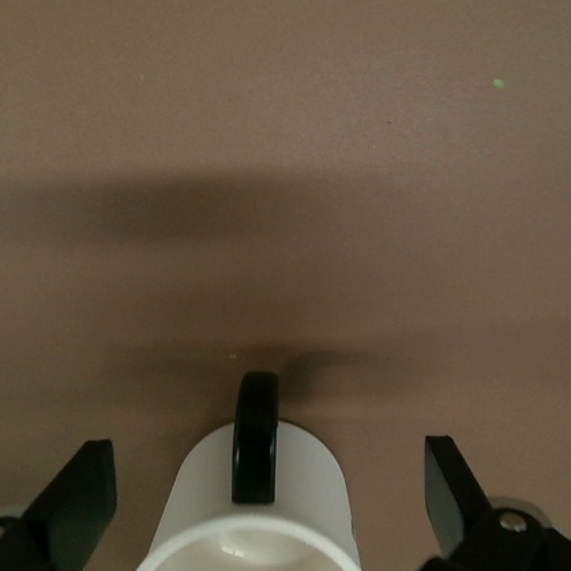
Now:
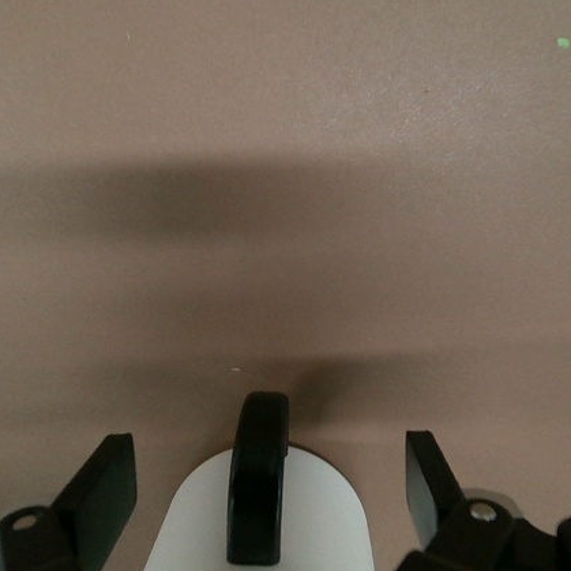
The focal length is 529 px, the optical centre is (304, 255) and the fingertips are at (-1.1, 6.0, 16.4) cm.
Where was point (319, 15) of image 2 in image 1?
[300, 60]
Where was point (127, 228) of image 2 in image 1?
[137, 236]
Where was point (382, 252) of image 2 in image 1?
[355, 255]
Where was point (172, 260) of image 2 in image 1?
[176, 263]
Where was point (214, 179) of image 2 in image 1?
[213, 194]
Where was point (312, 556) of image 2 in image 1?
[300, 506]
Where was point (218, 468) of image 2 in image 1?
[219, 439]
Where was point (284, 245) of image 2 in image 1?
[273, 250]
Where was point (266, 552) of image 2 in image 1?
[263, 493]
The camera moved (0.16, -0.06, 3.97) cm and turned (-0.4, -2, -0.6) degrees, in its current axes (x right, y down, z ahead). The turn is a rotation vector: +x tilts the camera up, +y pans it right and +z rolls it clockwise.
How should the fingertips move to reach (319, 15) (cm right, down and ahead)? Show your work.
Same point in image 1: (300, 60)
Lens distortion: small
Without the rotation = (300, 60) rotated by (0.4, 2, 0.6) degrees = (321, 56)
Shift in y = 56 - 15 = 41 px
Pixels from centre = 56 - 255 = -199 px
Depth = (focal length × move down - pixels from centre × move ahead) / shift = (529 × (-0.06) - (-199) × 3.97) / 41 = (-31.74 - (-790.03)) / 41 = 758.29 / 41 = 18.5 cm
Right of the camera = (x - centre x) × depth / focal length = (319 - 304) × 18.5 / 529 = 0.5 cm
Down from the camera = (y - centre y) × depth / focal length = (15 - 255) × 18.5 / 529 = -8.4 cm
From the fingertips = (right, down, depth) - fingertips = (0.5, -8.4, 18.5) - (-1.1, 6.0, 16.4) = (1.6, -14.4, 2.1) cm
Would the fingertips close on that exact spot? no
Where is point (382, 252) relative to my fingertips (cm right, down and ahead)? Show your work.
Same point in image 1: (355, 255)
Lens distortion: small
Without the rotation = (355, 255) rotated by (0.4, 2, 0.6) degrees = (374, 252)
Shift in x = 374 - 382 = -8 px, too small to triangulate
Depth ≈ 20.2 cm
Right of the camera = (x - centre x) × depth / focal length = (382 - 304) × 20.2 / 529 = 3.0 cm
Down from the camera = (y - centre y) × depth / focal length = (252 - 255) × 20.2 / 529 = -0.1 cm
From the fingertips = (right, down, depth) - fingertips = (3.0, -0.1, 20.2) - (-1.1, 6.0, 16.4) = (4.1, -6.1, 3.8) cm
Would the fingertips close on that exact spot? no
